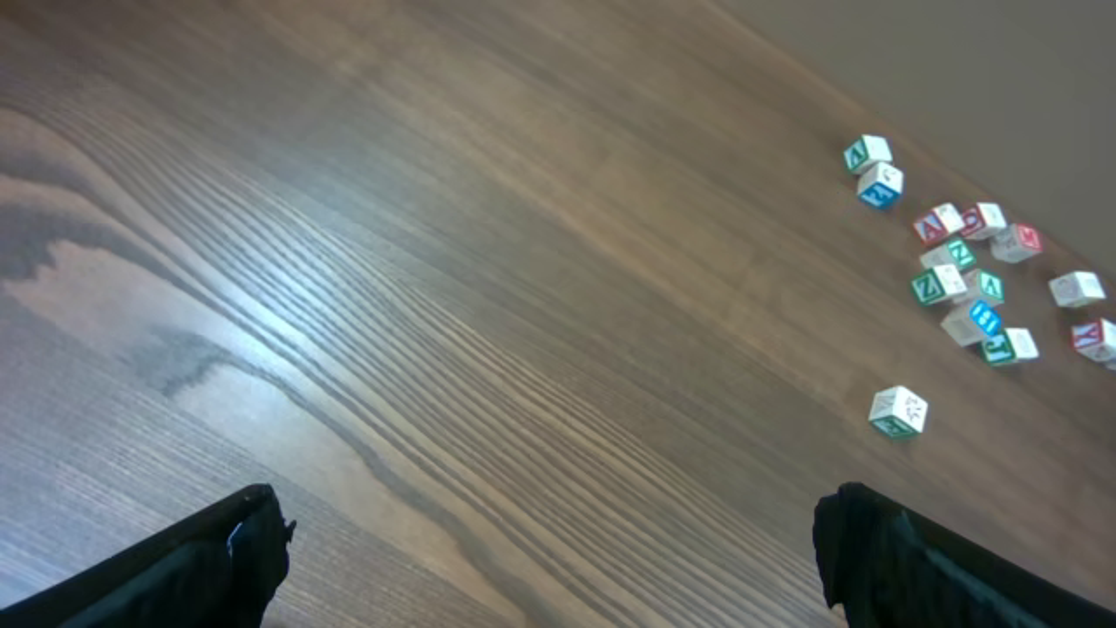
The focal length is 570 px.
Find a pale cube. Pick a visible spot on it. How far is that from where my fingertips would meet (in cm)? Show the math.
Where the fingertips would meet: at (553, 515), depth ~ 9.5 cm
Pale cube: at (982, 218), depth ~ 59.6 cm
Ahead = object depth - fingertip depth = 59.6 - 9.5 = 50.1 cm
Right of the fingertips ~ 45.2 cm
Down from the fingertips ~ -13.6 cm
Distance = sqrt(ahead**2 + right**2 + down**2) = sqrt(50.1**2 + 45.2**2 + (-13.6)**2) = 68.8 cm
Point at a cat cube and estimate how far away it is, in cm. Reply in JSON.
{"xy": [869, 154], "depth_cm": 58.1}
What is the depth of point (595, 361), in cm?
43.6
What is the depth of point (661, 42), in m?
0.596
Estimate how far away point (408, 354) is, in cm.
39.8
